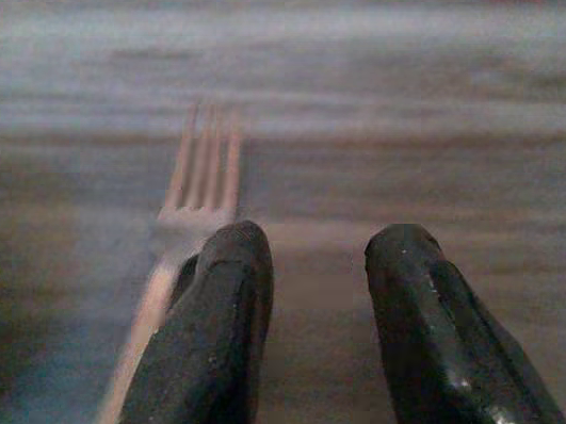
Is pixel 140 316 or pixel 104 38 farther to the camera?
pixel 104 38

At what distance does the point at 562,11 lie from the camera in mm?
254

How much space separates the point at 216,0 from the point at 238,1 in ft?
0.052

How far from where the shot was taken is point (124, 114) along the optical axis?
0.193m

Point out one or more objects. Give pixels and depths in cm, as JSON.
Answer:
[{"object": "fork", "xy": [200, 181], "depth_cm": 15.3}]

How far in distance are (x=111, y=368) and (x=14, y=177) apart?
96 mm

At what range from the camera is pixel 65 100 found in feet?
0.677

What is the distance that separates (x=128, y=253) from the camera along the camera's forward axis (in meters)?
0.132

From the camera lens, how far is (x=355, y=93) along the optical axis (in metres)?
0.196

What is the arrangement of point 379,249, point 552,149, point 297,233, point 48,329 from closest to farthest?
point 379,249
point 48,329
point 297,233
point 552,149

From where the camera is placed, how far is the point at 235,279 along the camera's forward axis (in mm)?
72

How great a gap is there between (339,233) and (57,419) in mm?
87

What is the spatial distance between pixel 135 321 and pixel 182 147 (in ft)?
0.258

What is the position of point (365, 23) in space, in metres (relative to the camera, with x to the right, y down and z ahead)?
(0.049, -0.111, 0.256)

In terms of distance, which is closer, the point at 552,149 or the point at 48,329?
the point at 48,329

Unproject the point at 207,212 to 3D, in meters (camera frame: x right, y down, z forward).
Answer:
(-0.025, 0.000, 0.141)

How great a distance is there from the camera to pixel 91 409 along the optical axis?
3.87 inches

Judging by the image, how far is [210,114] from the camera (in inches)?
7.42
